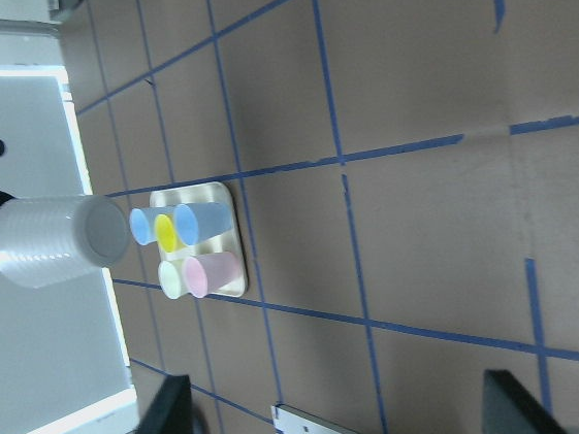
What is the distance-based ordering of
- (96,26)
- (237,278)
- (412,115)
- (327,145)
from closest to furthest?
1. (412,115)
2. (327,145)
3. (237,278)
4. (96,26)

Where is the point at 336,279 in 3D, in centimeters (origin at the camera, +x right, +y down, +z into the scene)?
(7.1, 9.4, 72.0)

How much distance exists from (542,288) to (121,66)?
0.964 m

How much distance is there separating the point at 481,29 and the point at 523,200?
18.3 cm

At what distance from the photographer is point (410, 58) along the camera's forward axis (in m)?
0.556

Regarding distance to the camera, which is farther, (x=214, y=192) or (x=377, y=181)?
(x=214, y=192)

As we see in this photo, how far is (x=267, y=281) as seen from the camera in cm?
84.8

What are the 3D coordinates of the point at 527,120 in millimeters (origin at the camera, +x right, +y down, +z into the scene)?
(239, -97, 475)

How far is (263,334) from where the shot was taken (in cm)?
88.8

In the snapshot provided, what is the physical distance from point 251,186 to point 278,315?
0.232 meters

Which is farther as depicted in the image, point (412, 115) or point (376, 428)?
point (376, 428)

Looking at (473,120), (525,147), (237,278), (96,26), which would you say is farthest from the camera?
(96,26)

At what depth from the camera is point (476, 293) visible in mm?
555

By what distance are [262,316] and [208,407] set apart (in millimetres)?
365

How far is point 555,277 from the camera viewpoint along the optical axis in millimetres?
486

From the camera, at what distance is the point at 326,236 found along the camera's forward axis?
71.8 centimetres

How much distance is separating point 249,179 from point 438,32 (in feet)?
1.337

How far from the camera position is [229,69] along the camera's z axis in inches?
31.69

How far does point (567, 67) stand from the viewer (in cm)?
44.0

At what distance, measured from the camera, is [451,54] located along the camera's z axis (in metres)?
0.519

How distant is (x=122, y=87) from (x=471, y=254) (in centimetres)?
87.7

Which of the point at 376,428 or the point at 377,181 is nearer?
the point at 377,181

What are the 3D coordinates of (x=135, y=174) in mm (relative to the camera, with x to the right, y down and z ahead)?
(-364, -100, 1143)
